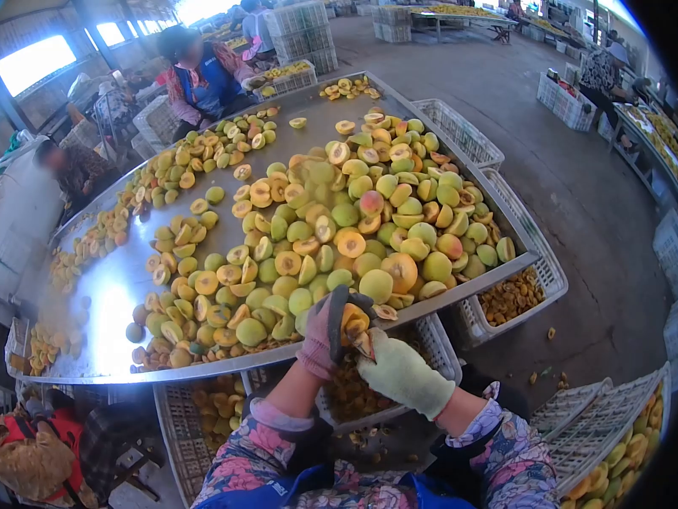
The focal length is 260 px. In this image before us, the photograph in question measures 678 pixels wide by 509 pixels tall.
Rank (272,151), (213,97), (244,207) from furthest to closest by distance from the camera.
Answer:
1. (213,97)
2. (272,151)
3. (244,207)

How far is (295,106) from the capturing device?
978 mm

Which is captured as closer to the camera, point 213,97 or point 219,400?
point 219,400

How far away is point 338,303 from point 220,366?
0.286 m

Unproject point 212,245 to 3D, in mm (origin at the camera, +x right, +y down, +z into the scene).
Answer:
(-366, -26, 691)

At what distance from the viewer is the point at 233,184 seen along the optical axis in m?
0.791

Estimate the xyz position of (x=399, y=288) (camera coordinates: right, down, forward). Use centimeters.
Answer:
(11.2, 6.3, 47.1)

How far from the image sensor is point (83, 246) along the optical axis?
2.436 feet

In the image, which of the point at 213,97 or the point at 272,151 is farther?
the point at 213,97

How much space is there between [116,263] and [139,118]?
57.35 inches

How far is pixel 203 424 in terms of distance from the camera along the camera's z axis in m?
0.692

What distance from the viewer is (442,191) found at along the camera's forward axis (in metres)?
0.557

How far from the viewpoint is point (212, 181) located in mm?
816

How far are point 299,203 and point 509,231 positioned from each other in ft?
1.698

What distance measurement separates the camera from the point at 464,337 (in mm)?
773

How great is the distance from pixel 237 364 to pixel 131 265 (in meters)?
0.684

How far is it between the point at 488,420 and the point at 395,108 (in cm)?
99.9

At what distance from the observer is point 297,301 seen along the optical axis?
0.474 metres

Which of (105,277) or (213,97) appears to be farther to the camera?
(213,97)

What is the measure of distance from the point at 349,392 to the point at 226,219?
2.065 ft

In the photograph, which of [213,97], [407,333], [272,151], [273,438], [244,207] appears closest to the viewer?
[273,438]

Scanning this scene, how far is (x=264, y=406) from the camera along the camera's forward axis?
313 mm

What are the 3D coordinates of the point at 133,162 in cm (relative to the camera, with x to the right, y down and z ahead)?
(-223.6, -102.9, 206.6)
